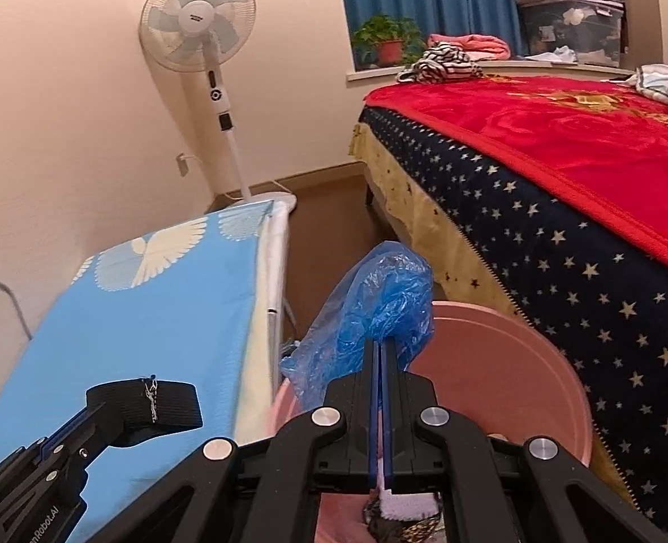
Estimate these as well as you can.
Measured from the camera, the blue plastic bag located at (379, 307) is 13 cm away.
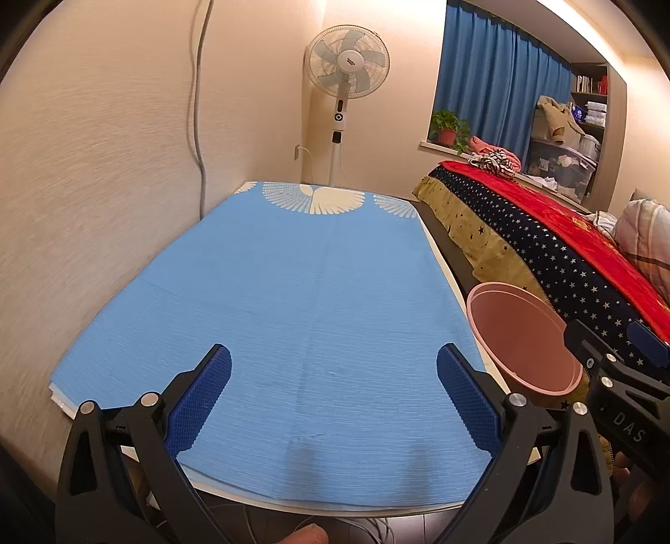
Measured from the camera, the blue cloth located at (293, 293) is 32 cm away.
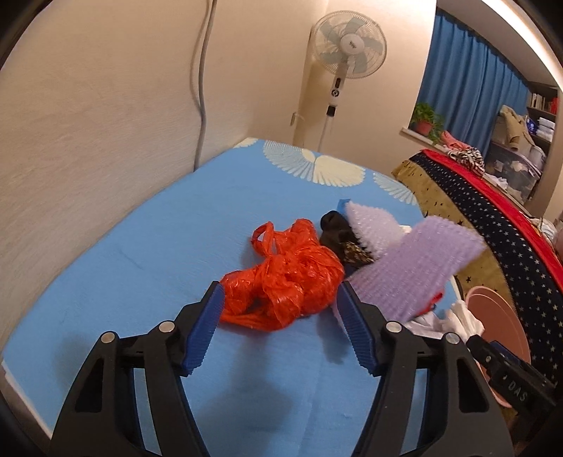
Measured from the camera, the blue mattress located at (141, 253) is 19 cm away.
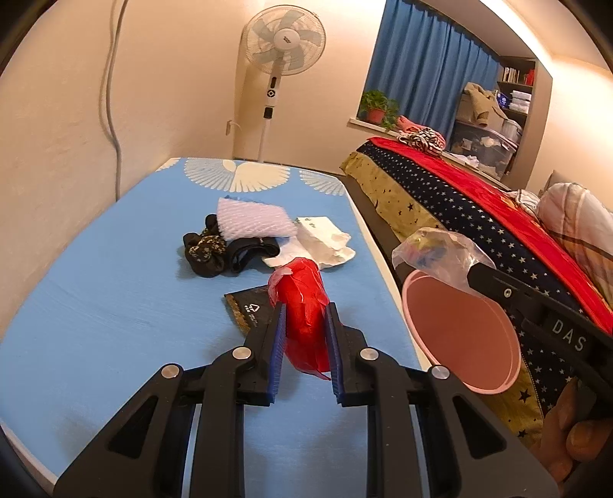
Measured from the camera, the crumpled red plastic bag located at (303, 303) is 12 cm away.
